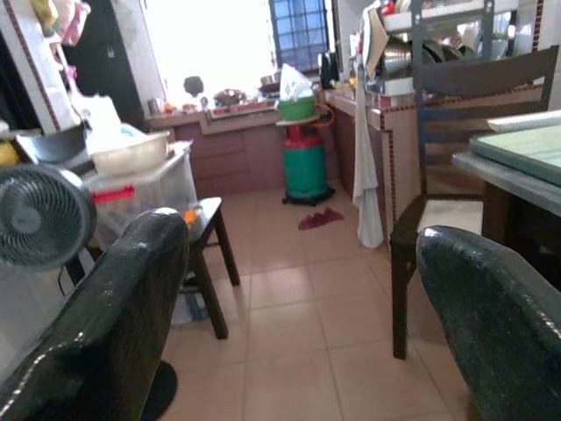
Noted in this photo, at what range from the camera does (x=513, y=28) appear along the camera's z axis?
1.20 m

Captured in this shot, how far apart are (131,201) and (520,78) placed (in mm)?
1193

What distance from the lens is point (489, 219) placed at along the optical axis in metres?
0.59

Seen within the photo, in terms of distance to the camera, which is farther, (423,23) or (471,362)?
(423,23)

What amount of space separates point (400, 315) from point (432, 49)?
87.5 centimetres

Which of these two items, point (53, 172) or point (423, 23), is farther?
point (423, 23)

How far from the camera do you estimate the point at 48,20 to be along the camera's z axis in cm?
126.5

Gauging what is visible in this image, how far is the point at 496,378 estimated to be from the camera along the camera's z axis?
2.80 inches

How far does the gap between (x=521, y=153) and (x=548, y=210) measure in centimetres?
9.4

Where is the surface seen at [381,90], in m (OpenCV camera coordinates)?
(0.352, -0.427, 1.292)

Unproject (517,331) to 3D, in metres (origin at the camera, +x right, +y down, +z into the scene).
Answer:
(0.042, 0.022, 0.064)

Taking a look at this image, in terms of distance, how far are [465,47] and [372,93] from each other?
0.41m

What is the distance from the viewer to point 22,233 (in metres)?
0.80

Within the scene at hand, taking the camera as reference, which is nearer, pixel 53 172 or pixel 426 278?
pixel 426 278

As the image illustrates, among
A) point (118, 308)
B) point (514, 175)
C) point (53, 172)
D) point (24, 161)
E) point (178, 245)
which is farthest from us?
point (24, 161)

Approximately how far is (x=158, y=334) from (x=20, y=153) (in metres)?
1.23

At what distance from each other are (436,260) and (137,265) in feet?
0.22

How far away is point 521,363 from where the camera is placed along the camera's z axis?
64 millimetres

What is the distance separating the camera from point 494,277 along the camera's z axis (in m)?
0.07

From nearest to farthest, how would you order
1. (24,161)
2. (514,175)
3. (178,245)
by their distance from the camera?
(178,245), (514,175), (24,161)

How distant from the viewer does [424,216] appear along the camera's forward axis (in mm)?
1036

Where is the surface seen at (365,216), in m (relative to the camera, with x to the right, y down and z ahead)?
(0.368, 0.031, 1.630)

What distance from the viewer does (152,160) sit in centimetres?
113.5
